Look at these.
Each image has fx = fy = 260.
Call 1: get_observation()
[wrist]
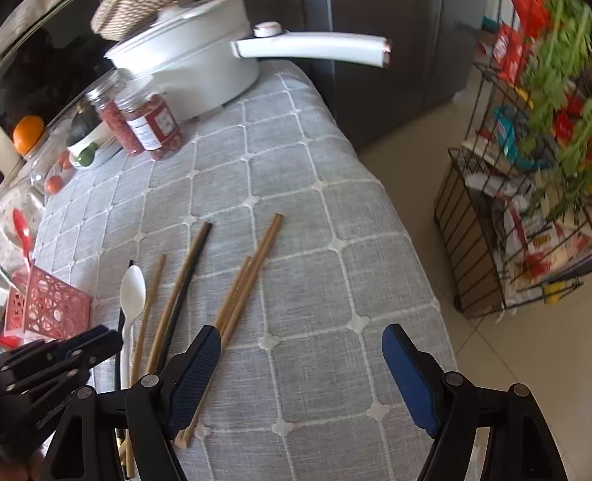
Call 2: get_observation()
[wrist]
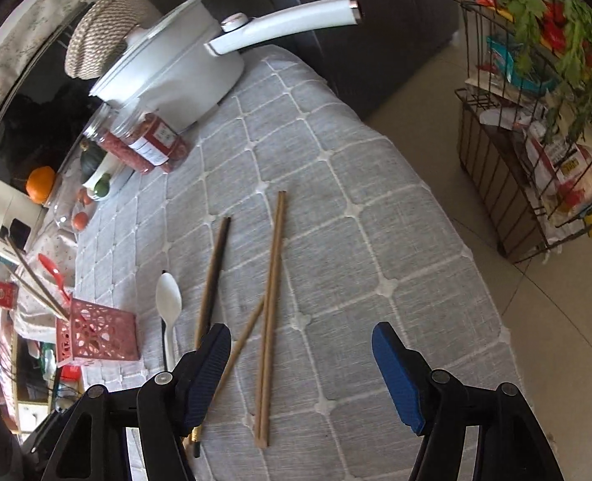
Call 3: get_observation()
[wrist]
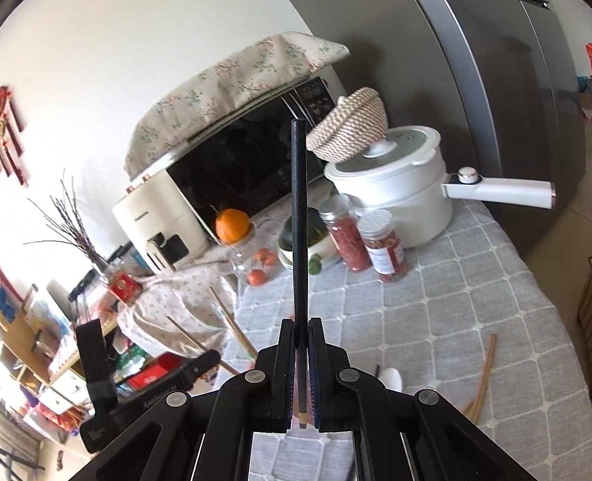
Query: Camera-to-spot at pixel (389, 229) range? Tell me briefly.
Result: That's 37.0 cm.
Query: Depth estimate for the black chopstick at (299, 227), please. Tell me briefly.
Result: The black chopstick at (299, 227) sits about 10.5 cm away.
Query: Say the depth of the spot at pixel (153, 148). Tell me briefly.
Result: I'd say 48.8 cm.
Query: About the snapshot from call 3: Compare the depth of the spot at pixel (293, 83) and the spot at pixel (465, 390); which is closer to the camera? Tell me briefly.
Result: The spot at pixel (465, 390) is nearer the lens.
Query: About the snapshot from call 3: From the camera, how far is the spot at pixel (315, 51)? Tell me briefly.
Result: Roughly 47.5 cm from the viewpoint.
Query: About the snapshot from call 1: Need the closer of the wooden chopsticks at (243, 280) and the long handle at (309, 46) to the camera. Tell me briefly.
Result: The wooden chopsticks are nearer the lens.
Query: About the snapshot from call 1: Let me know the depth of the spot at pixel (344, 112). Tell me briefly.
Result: Somewhere near 50.6 cm.
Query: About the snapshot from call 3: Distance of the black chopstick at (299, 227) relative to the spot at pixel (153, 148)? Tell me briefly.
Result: Close to 54.3 cm.
